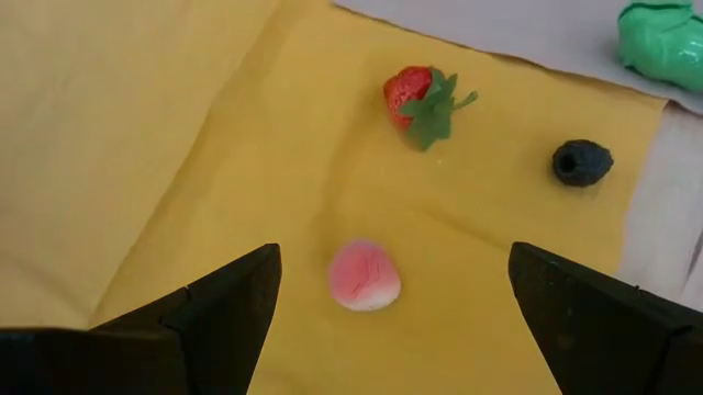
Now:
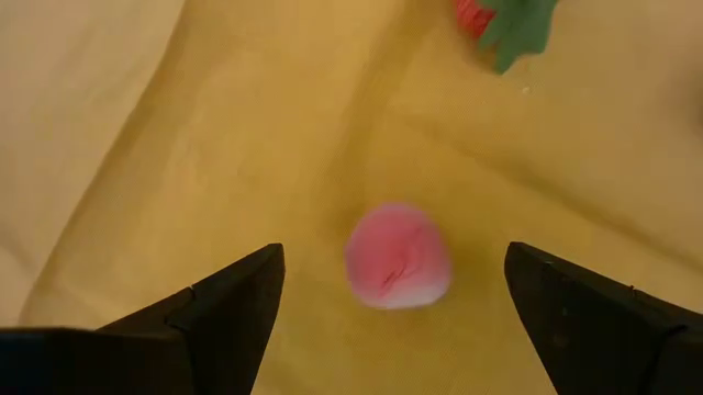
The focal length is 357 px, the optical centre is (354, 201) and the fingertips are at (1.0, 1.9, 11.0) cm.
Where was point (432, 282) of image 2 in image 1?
[387, 290]
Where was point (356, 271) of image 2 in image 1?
[335, 283]
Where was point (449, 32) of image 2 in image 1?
[388, 126]
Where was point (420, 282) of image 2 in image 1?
[379, 289]
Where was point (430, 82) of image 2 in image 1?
[378, 158]
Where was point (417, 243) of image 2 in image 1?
[374, 262]
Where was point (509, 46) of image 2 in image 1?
[427, 134]
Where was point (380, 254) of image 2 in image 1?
[351, 270]
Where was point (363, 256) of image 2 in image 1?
[339, 272]
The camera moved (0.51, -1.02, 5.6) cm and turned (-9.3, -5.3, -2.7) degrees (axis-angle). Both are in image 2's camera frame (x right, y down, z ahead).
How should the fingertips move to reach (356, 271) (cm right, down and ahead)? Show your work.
Match in image 1: (335, 283)
Lens distortion: small
Without the rotation = (335, 283) rotated by (9.3, 5.3, 2.7) degrees = (366, 223)
Parallax in y = 223 - 271 = -48 px
Pixels from centre = 223 - 201 = 22 px
Depth = (focal length * move down - pixels from centre * move ahead) / parallax = (357 * (-1.02) - 22 * 5.6) / (-48) = (-364.14 - 123.2) / (-48) = -487.34 / (-48) = 10.2 cm
Right of the camera = (x - centre x) * depth / focal length = (356 - 354) * 10.2 / 357 = 0.1 cm
Down from the camera = (y - centre y) * depth / focal length = (271 - 201) * 10.2 / 357 = 2.0 cm
From the fingertips = (right, down, depth) - fingertips = (0.1, 2.0, 10.2) - (1.0, 1.9, 11.0) = (-0.9, 0.1, -0.8) cm
If I closed now, would that point be between the fingertips? yes
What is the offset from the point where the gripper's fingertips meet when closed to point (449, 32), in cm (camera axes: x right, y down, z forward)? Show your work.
Match in image 1: (388, 126)
Lens distortion: small
Without the rotation = (388, 126) rotated by (9.3, 5.3, 2.7) degrees = (429, 64)
Parallax in y = 64 - 32 = 32 px
Pixels from centre = 64 - 201 = -137 px
Depth = (focal length * move down - pixels from centre * move ahead) / parallax = (357 * (-1.02) - (-137) * 5.6) / 32 = (-364.14 - (-767.2)) / 32 = 403.06 / 32 = 12.6 cm
Right of the camera = (x - centre x) * depth / focal length = (449 - 354) * 12.6 / 357 = 3.4 cm
Down from the camera = (y - centre y) * depth / focal length = (32 - 201) * 12.6 / 357 = -6.0 cm
From the fingertips = (right, down, depth) - fingertips = (3.4, -6.0, 12.6) - (1.0, 1.9, 11.0) = (2.4, -7.9, 1.6) cm
If I closed now, would that point be between the fingertips? no
